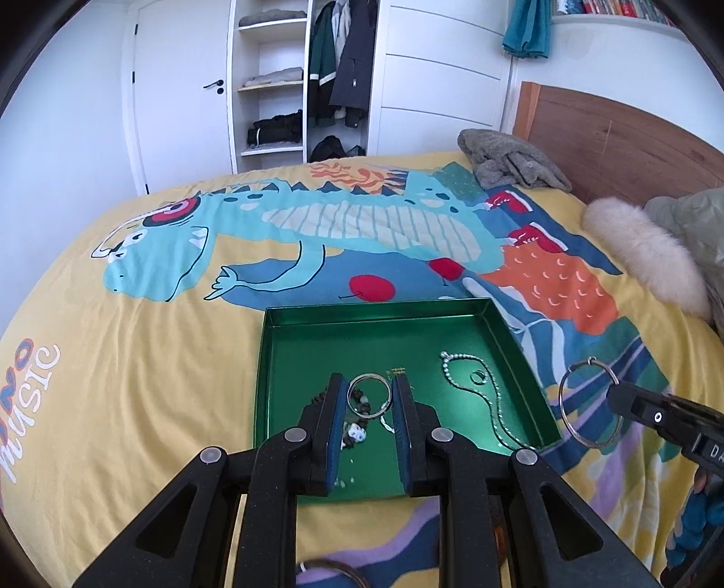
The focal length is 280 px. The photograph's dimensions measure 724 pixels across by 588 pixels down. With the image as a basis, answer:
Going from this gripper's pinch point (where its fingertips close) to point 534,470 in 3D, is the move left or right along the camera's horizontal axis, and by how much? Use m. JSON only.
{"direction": "right", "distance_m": 0.046}

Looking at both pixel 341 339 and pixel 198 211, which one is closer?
pixel 341 339

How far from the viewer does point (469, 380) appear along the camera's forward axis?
305 mm

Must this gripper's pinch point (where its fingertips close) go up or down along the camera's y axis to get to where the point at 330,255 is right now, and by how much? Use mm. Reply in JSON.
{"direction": "up", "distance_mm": 123}

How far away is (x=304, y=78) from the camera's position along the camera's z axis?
3.320 feet

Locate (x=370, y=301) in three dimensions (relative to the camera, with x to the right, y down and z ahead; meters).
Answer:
(0.003, -0.010, 0.385)

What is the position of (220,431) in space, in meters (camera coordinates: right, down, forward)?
(-0.151, 0.126, 0.235)

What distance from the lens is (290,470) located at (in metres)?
0.068

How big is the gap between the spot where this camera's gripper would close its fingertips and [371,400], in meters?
0.161

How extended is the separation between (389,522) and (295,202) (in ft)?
2.104

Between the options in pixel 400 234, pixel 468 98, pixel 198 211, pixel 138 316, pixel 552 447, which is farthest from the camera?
pixel 468 98

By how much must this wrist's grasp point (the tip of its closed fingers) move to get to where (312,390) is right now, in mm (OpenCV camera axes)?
(-59, 52, 153)

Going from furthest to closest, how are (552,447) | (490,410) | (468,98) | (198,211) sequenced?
1. (468,98)
2. (198,211)
3. (490,410)
4. (552,447)

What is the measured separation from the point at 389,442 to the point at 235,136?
1.525 m

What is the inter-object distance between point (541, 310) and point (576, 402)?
15.7cm

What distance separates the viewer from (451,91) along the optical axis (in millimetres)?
1060

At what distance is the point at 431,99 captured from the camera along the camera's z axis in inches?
42.93

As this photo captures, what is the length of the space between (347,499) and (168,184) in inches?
95.78

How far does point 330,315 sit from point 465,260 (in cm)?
27.2

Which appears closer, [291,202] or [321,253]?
[321,253]

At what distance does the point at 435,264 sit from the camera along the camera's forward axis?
1.451ft

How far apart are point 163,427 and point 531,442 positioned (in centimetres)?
40.6

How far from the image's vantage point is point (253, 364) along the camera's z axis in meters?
0.297

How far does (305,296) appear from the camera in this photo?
0.385 meters

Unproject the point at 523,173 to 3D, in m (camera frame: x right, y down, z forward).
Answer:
(0.423, -0.369, 0.608)

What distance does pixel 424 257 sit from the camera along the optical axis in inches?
17.91
